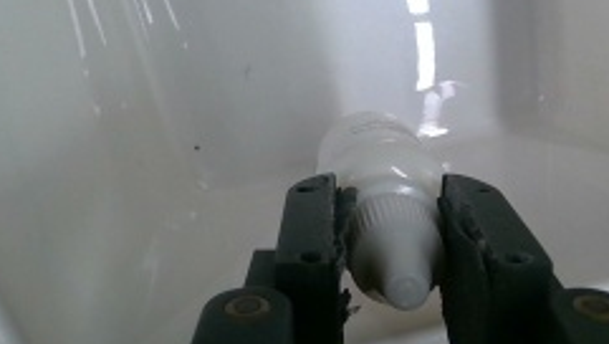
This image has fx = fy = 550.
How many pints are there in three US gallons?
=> 24 pints
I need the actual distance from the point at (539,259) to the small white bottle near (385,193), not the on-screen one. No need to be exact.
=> ~3cm
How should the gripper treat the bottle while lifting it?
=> Hold it firmly enough not to slip, but don't squeeze so hard that the plastic is crushed.
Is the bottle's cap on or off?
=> The cap is on.
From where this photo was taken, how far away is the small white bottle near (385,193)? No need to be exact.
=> ~10cm
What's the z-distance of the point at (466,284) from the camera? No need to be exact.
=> ~8cm
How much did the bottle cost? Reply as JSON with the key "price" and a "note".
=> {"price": null, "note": "The photo doesn't show what the bottle cost, so I can't tell."}
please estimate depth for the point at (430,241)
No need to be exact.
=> ~9cm
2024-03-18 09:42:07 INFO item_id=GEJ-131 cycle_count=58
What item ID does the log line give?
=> GEJ-131
